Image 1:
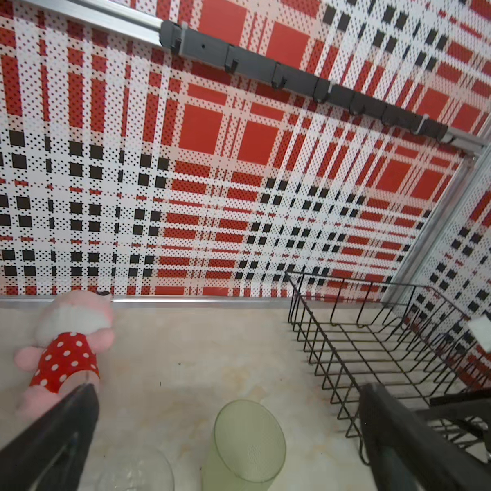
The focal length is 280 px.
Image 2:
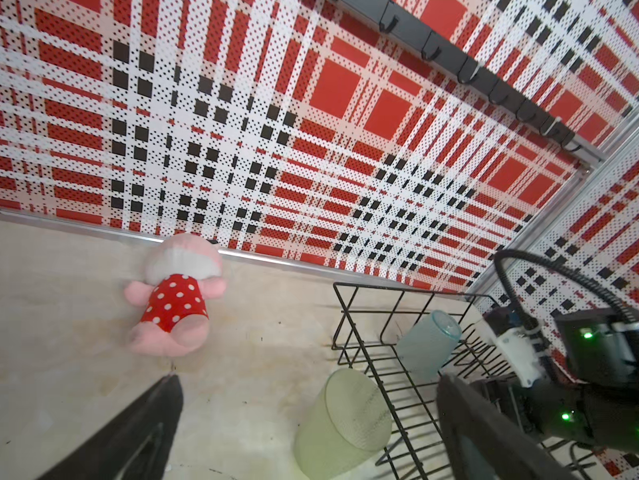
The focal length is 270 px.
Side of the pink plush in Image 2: left.
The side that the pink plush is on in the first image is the left.
